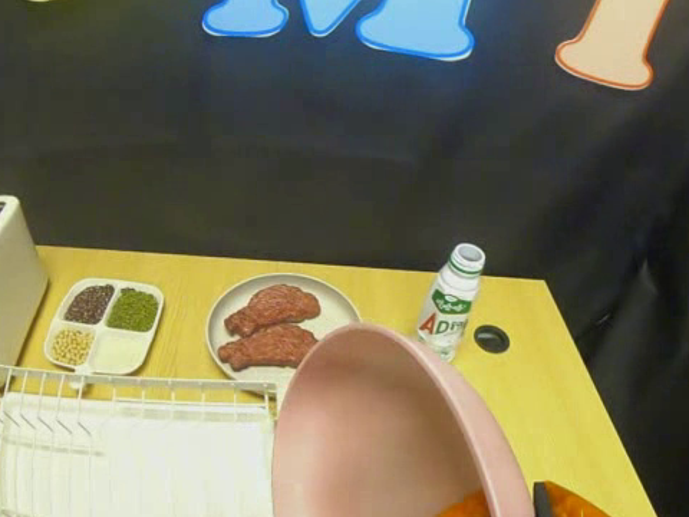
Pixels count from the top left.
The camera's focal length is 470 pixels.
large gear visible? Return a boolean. false
Can you tell how far the wooden table seen at (567,415) is from the camera? (in millimetres)
If something is missing from the image, reply absent. about 525 mm
What's the distance to the small white bottle from the camera position? (in millimetres)
If something is missing from the image, reply absent. about 500 mm
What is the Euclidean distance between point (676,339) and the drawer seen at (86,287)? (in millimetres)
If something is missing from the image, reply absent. absent
